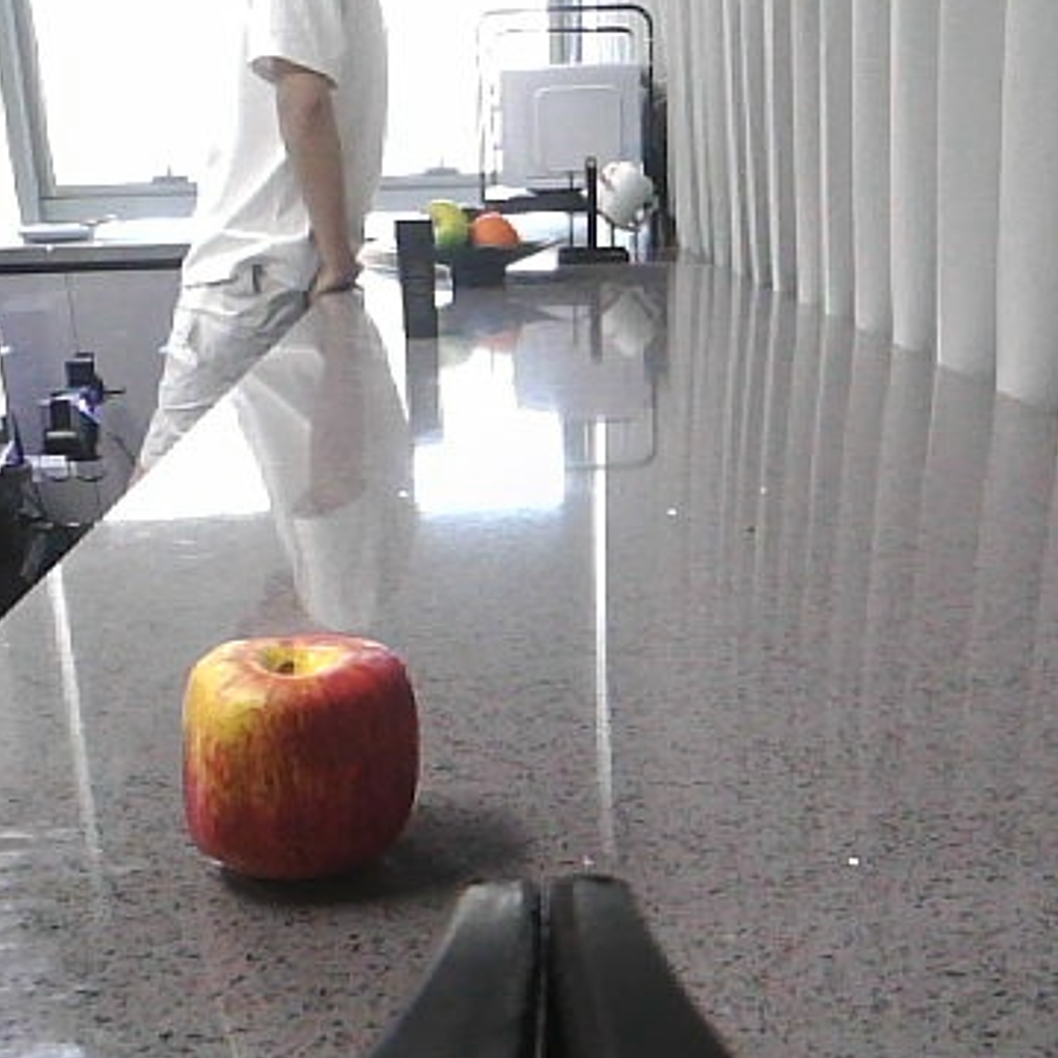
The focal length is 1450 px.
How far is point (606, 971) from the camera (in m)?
0.102
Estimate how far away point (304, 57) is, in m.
2.321
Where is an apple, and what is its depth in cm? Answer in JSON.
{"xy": [301, 756], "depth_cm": 40.2}
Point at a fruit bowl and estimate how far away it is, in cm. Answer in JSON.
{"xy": [468, 242], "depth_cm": 239.1}
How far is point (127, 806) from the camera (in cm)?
49.0
